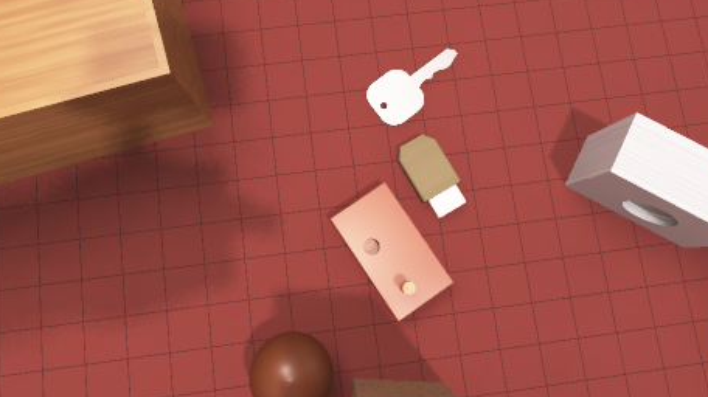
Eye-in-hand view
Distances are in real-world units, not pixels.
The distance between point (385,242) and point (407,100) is 3.1 inches.
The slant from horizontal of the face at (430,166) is 0 degrees.
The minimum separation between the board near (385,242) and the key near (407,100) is 1.3 inches.
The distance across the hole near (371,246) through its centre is 0.3 inches.
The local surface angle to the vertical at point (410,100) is 90 degrees.
